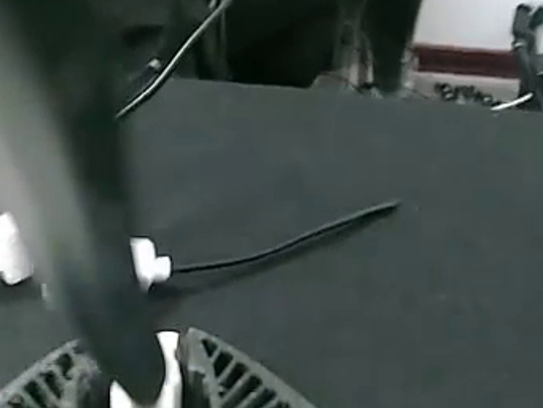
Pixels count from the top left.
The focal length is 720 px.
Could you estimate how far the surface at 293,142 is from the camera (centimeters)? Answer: 38.8 centimeters
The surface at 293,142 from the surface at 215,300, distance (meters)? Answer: 0.111 meters
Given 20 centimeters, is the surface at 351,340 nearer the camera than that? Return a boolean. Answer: false
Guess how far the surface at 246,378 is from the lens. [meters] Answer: 0.108 meters
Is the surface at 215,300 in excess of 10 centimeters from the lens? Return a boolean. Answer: true
